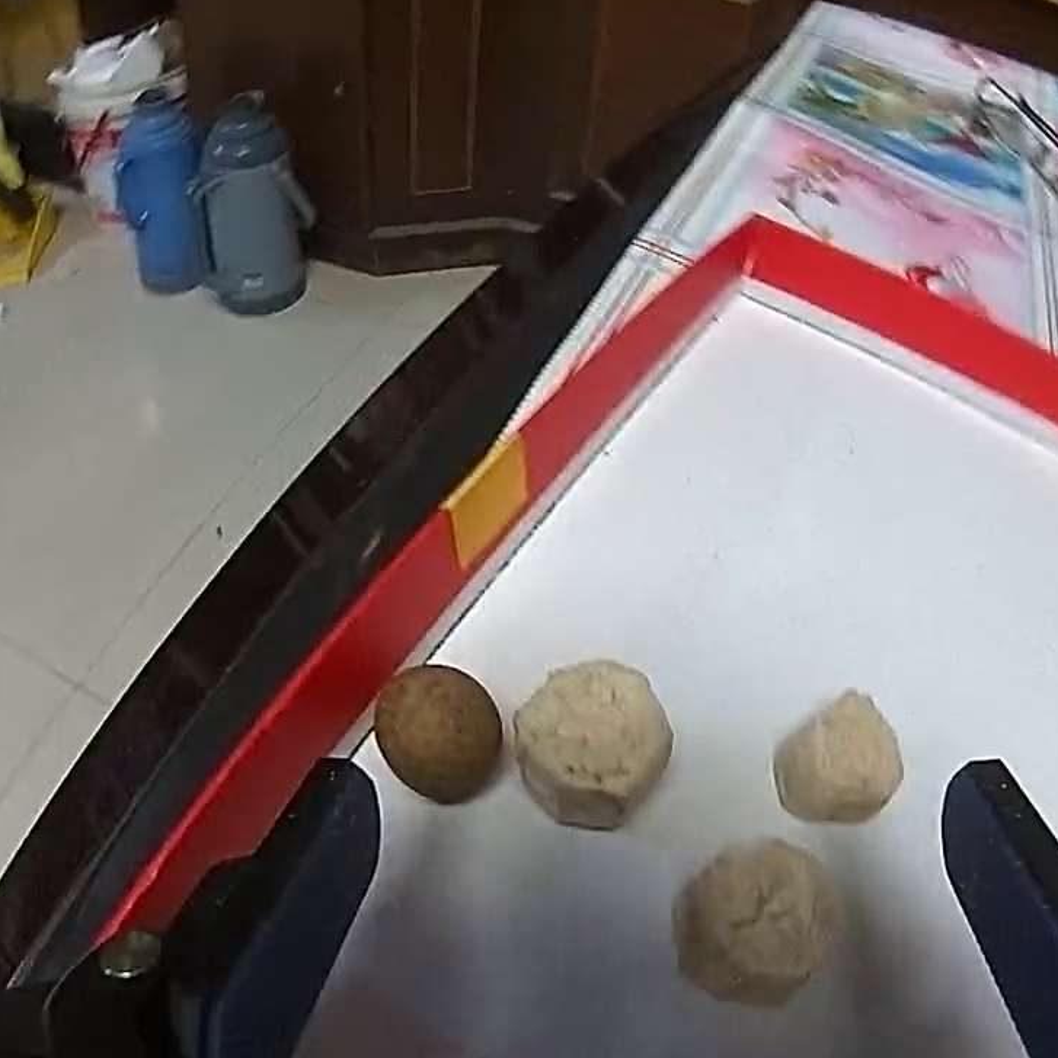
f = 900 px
**The beige chunk @ <836, 764> is how far from the camera?**
That's 15.1 centimeters.

**Could a parallel gripper set to 4 centimeters close around the beige chunk @ <836, 764>? True or false?**
True.

**How much is the distance from the beige chunk @ <836, 764> to the brown round fruit @ <432, 725>?**
6.8 centimeters

